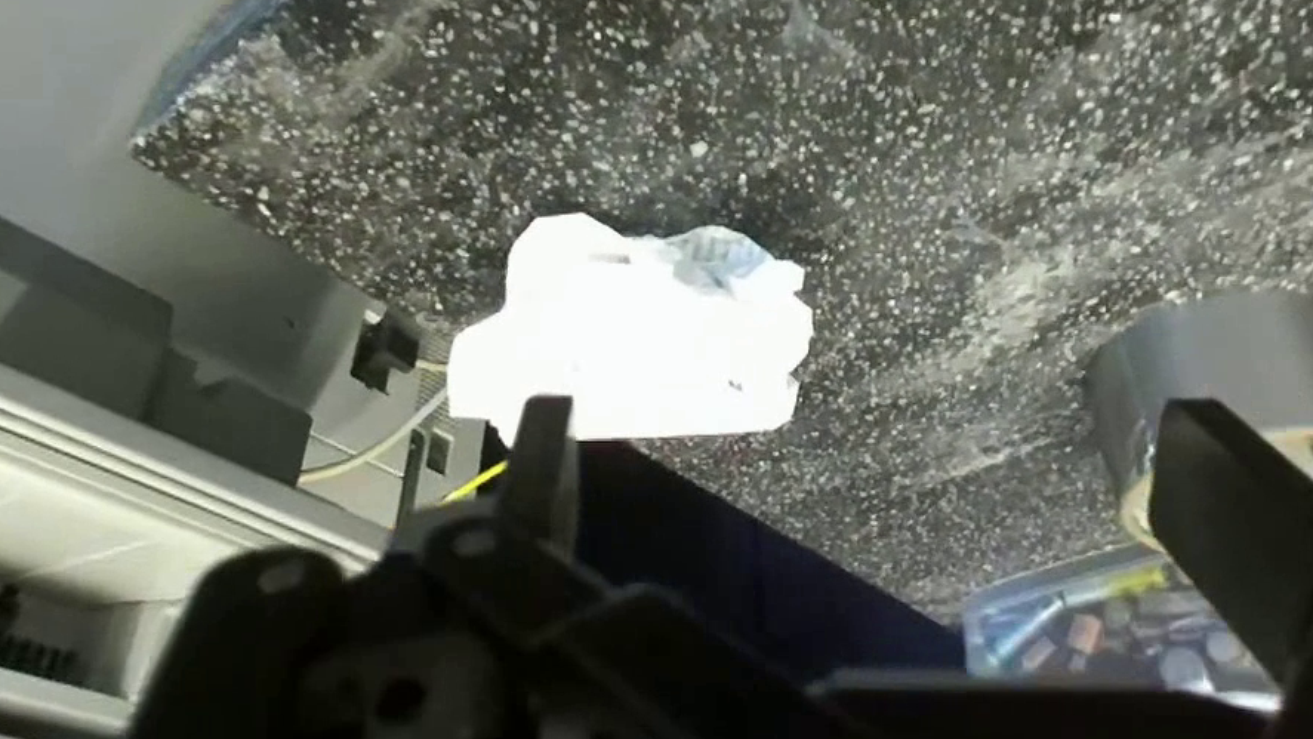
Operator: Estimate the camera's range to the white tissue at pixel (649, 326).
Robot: 10.8in
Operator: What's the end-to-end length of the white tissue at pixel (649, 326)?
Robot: 3.5in
